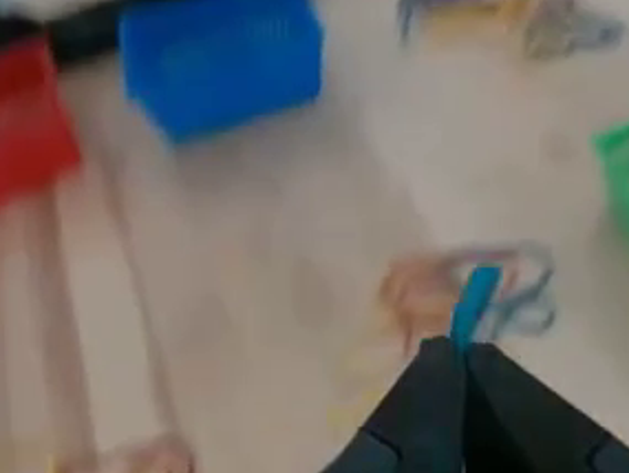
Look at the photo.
Which is farther out, the point at (215, 1) or the point at (508, 144)? Reply in plain English. The point at (215, 1) lies farther out.
Which is farther out, the point at (104, 443) or the point at (179, 184)? Reply in plain English. The point at (179, 184) lies farther out.
Which is farther out, the point at (336, 180) or the point at (513, 387)? Reply in plain English. The point at (336, 180) lies farther out.
Please estimate how far the point at (179, 184) lies from the point at (104, 443). [millimetres] Reply in plain English. Roughly 204 mm.
What's the camera depth reading for the point at (367, 153) (millimetres)? Reply in plain English. Roughly 531 mm.
How far is it from the point at (336, 180) over to the point at (215, 1) (millimetres)? Reply in plain English. Best guess: 203 mm.
Estimate how far the point at (513, 387) lies from the point at (508, 144) in the physical scene. [millimetres] Reply in plain English. 445 mm
